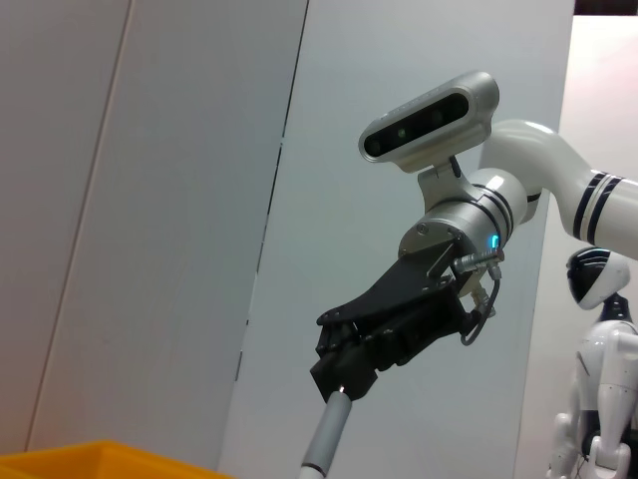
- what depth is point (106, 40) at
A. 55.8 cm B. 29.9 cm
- A
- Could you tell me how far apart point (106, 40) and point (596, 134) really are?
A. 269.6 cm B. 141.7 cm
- A
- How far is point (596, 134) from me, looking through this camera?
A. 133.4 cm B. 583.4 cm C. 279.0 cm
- C
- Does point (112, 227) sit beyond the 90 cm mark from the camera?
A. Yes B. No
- B
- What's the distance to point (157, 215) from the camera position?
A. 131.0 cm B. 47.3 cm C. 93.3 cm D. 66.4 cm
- D
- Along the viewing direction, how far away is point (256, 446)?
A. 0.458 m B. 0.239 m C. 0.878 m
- C
